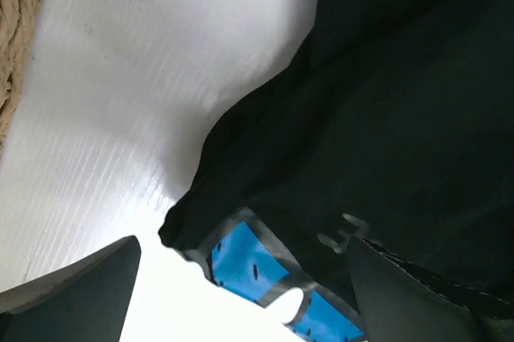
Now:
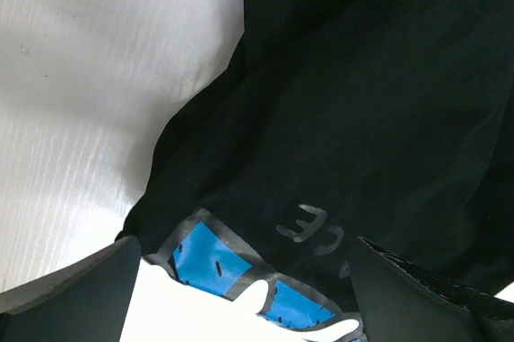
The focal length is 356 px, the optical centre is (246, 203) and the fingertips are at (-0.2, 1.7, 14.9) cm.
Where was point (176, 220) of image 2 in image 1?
[219, 216]
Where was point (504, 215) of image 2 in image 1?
out of view
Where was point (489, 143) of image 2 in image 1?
out of view
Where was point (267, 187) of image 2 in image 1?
[315, 192]
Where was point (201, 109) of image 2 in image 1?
[257, 106]
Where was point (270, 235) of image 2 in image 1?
[311, 243]
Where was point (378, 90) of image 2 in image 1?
[442, 103]
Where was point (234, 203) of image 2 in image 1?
[279, 205]
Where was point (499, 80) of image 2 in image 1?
out of view
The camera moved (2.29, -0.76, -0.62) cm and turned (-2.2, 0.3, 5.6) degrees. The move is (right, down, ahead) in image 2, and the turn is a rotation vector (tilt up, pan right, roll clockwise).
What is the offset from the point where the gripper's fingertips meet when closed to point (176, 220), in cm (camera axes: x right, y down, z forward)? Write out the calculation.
Match in image 1: (219, 216)
Lens distortion: small
Without the rotation = (219, 216) rotated by (2.2, -0.3, -5.6) degrees = (218, 205)
Shift in x = 218 - 176 = 42 px
Pixels from centre = 218 - 246 = -28 px
Depth = (focal length * move right - pixels from centre * move ahead) / shift = (356 * 2.29 - (-28) * (-0.62)) / 42 = (815.24 - 17.36) / 42 = 797.88 / 42 = 19.0 cm
Right of the camera = (x - centre x) * depth / focal length = (176 - 246) * 19.0 / 356 = -3.7 cm
Down from the camera = (y - centre y) * depth / focal length = (220 - 203) * 19.0 / 356 = 0.9 cm
From the fingertips = (right, down, depth) - fingertips = (-3.7, 0.9, 19.0) - (-0.2, 1.7, 14.9) = (-3.5, -0.8, 4.1) cm
Is that point where the fingertips would close? no
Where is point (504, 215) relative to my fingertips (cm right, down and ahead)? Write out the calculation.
Match in image 1: out of view, so can't triangulate
Depth: about 23.4 cm
Right of the camera: about 17.2 cm
Down from the camera: about 0.8 cm
From the fingertips = (right, down, depth) - fingertips = (17.2, 0.8, 23.4) - (-0.2, 1.7, 14.9) = (17.4, -0.9, 8.5) cm
Is that point where the fingertips would close? no
